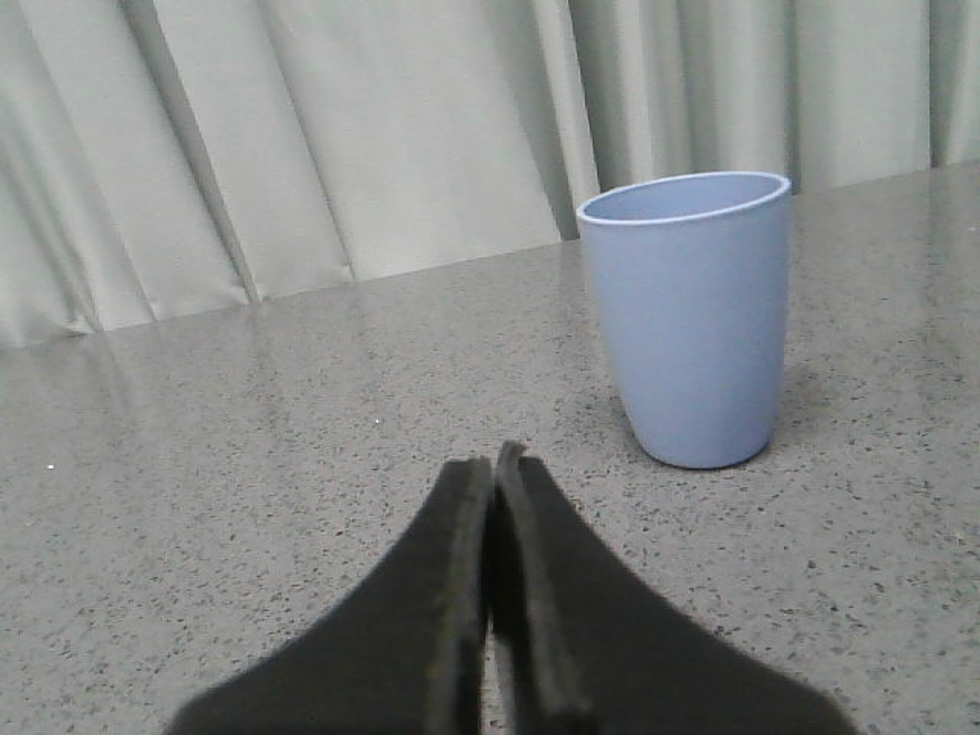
The estimate for the length of the cup seen at (685, 251) is 12.0 centimeters.
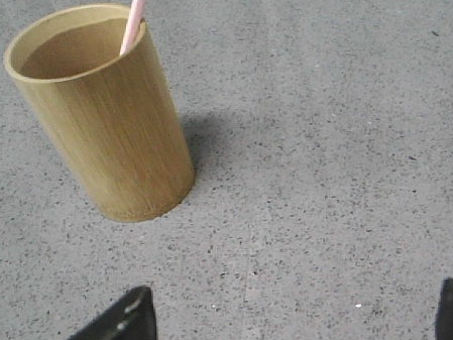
The estimate for the length of the bamboo cup seen at (102, 104) is 14.5 centimeters.
